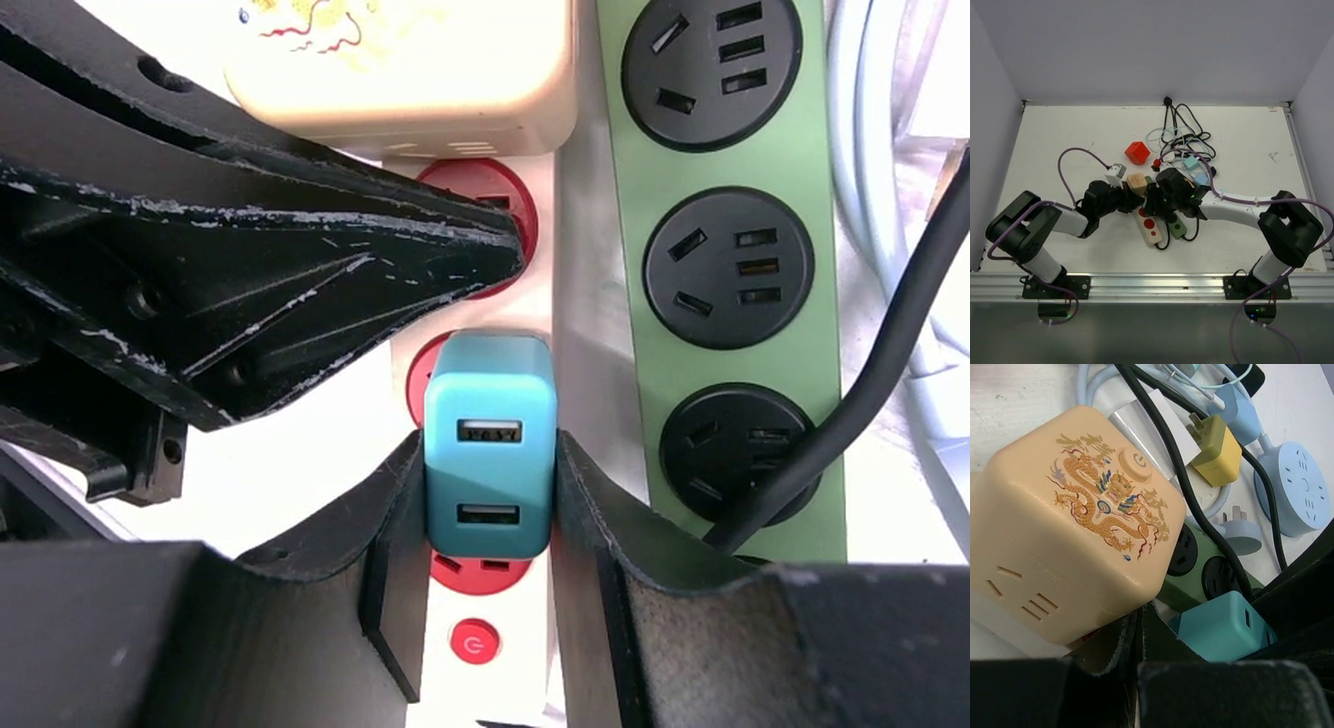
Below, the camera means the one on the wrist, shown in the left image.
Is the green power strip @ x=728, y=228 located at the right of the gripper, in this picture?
Yes.

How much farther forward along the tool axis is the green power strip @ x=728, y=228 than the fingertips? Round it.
The green power strip @ x=728, y=228 is 1 inch ahead.

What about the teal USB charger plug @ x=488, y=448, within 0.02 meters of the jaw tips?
No.

